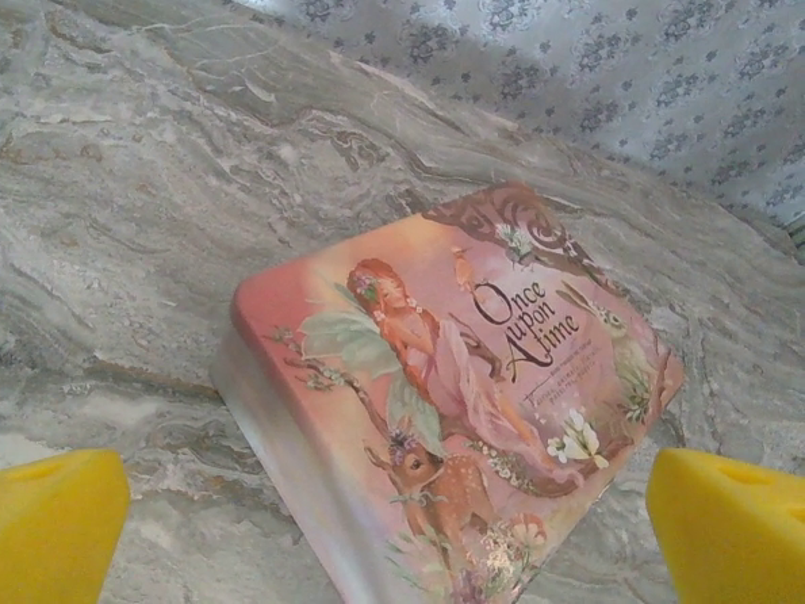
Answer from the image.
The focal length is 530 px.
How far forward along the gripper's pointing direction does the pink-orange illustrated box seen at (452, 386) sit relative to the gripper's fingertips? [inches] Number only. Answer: 5.7
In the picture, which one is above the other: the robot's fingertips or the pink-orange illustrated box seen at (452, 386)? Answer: the pink-orange illustrated box seen at (452, 386)
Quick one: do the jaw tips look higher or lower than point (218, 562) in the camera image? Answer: higher
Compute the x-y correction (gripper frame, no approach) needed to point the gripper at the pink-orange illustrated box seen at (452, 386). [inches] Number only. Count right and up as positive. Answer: 1.3, -3.5
